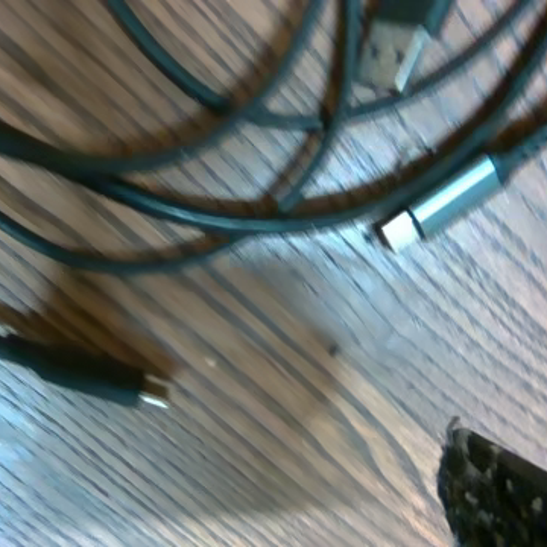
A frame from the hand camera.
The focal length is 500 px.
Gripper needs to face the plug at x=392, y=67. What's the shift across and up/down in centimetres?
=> right 4.2 centimeters / up 6.6 centimeters
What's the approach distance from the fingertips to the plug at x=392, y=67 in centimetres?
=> approximately 4.7 centimeters
